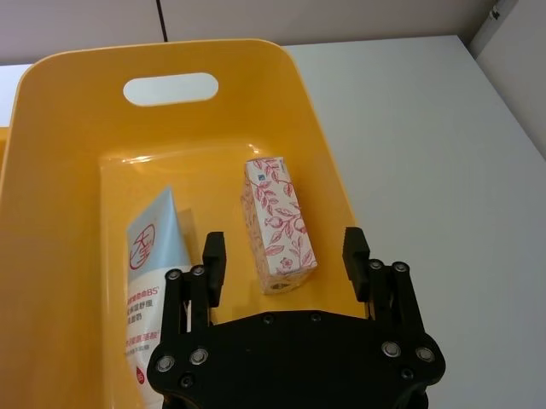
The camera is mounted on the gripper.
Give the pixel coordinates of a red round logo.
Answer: (x=142, y=247)
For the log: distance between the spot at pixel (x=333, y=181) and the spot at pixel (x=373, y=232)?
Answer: Approximately 130 millimetres.
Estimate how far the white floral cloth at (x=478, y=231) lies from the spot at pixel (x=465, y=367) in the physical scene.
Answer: This image doesn't seem to have a white floral cloth in it.
